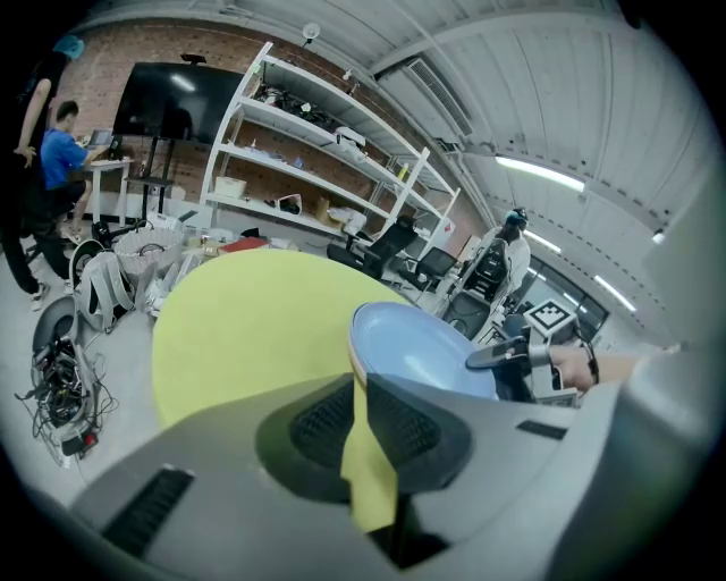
[request] What's the distance from my viewpoint to the plate at <425, 354>?
[reply] 12.0 inches
[request] What depth would a depth sensor at the camera report for the table at <244, 330>?
[reply] 7.6 inches
[request] Determine whether the point at <442, 209> is positioned at a distance of less than 60 inches from the camera. True or false?
[reply] false
[request] Find which of the point at <359, 354> and the point at <242, 216> lies farther from the camera.
[reply] the point at <242, 216>
[request] So which is further, the point at <330, 277> or the point at <252, 369>?
[reply] the point at <330, 277>
